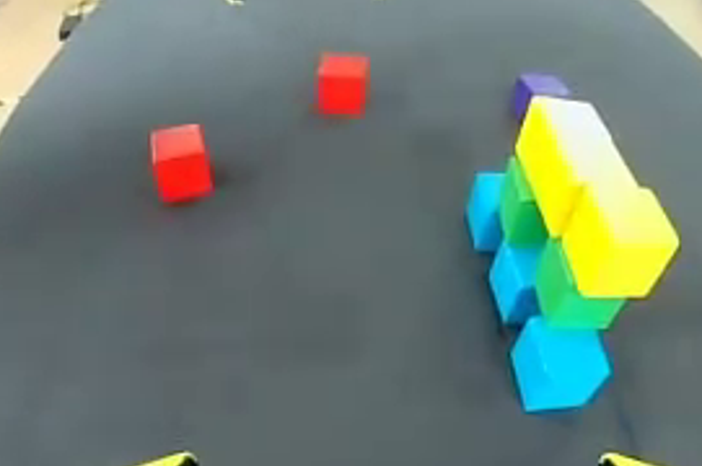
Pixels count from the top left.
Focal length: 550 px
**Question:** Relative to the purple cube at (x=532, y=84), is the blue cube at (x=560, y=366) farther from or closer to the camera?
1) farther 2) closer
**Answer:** 2) closer

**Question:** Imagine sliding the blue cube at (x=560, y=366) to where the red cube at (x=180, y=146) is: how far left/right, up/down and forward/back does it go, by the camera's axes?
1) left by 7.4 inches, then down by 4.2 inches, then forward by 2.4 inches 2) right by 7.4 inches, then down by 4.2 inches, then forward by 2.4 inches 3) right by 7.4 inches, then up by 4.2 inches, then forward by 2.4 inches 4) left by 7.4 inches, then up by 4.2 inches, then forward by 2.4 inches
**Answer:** 4) left by 7.4 inches, then up by 4.2 inches, then forward by 2.4 inches

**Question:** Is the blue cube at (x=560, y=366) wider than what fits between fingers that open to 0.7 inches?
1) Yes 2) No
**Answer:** 1) Yes

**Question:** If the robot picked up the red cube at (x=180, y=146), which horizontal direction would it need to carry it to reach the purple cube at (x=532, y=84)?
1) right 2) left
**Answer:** 1) right

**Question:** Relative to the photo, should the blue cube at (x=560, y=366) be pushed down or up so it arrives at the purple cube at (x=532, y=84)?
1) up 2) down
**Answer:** 1) up

